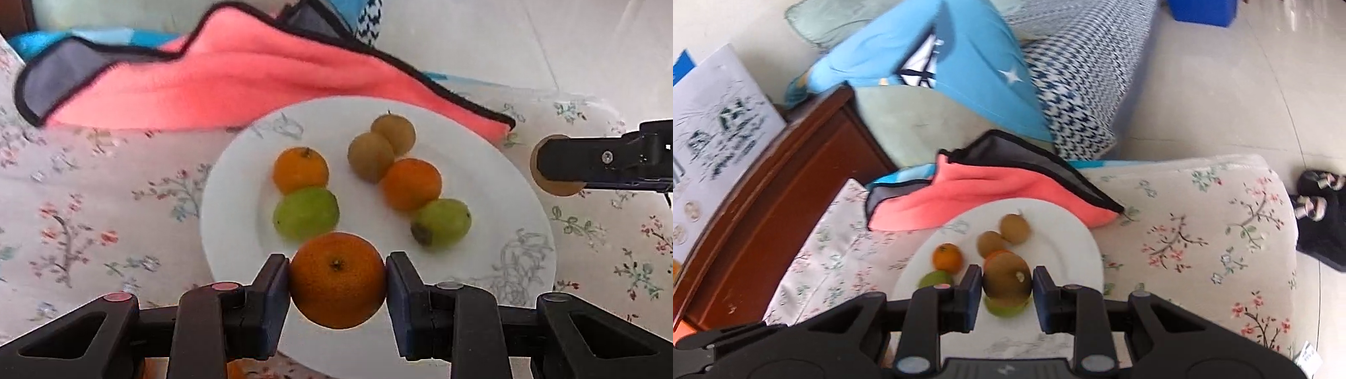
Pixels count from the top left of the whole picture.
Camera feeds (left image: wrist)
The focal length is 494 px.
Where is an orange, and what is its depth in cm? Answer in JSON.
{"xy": [338, 280], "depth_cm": 13.4}
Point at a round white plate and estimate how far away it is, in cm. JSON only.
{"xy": [513, 219], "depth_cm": 29.1}
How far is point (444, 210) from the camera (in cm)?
26.4
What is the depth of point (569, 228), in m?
0.310
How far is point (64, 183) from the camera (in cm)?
26.8
